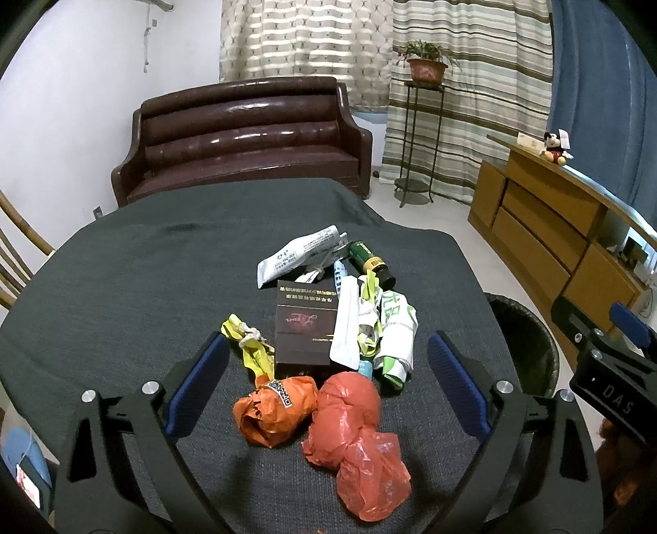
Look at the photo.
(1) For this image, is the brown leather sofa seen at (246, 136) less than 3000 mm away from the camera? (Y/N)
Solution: Y
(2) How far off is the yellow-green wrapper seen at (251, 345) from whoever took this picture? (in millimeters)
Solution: roughly 175 mm
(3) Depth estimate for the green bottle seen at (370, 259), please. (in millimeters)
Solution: roughly 257 mm
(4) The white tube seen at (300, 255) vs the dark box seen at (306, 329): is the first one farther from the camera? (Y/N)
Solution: Y
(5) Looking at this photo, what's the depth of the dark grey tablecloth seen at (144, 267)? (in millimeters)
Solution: roughly 281 mm
